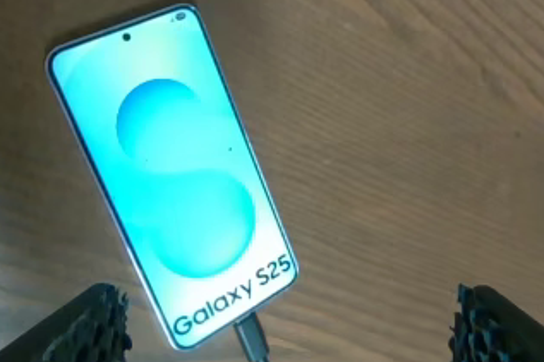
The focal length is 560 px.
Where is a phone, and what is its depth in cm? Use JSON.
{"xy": [136, 76], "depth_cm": 23.6}
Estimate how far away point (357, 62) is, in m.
0.31
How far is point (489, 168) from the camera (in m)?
0.36
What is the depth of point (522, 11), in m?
0.38
